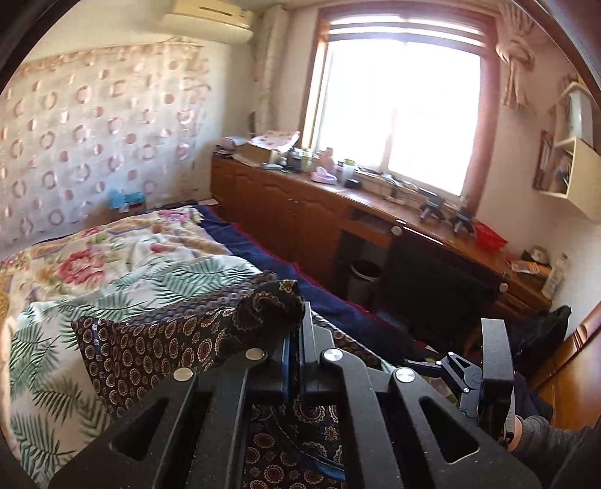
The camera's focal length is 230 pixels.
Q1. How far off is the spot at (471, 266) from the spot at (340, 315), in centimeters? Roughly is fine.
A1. I get 50 cm.

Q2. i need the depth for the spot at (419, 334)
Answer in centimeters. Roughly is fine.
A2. Roughly 82 cm from the viewpoint.

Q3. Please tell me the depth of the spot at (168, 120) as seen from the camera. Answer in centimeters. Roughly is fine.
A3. About 153 cm.

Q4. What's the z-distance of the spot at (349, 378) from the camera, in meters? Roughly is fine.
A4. The camera is 0.07 m from the spot at (349, 378).

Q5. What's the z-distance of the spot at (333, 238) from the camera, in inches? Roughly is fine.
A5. Somewhere near 58 in.

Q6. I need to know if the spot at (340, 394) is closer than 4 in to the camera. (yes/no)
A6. yes

